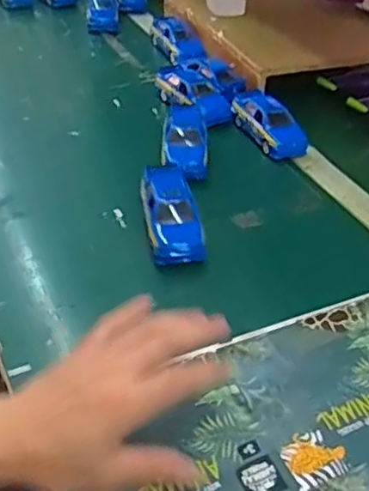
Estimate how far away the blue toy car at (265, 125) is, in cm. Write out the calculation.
Opposite edges: (238, 94), (301, 156)
Real size ≈ 11.1 cm
Apparent size = √((301 - 238)² + (156 - 94)²) = 88 px
Focal length ≈ 630 px
Distance = focal length · real size / apparent size = 630 · 11.1 / 88 = 79.5 cm
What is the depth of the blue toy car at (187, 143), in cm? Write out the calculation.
Opposite edges: (190, 105), (190, 180)
Real size ≈ 9.0 cm
Apparent size = 180 - 105 = 75 px
Distance = focal length · real size / apparent size = 630 · 9.0 / 75 = 75.6 cm
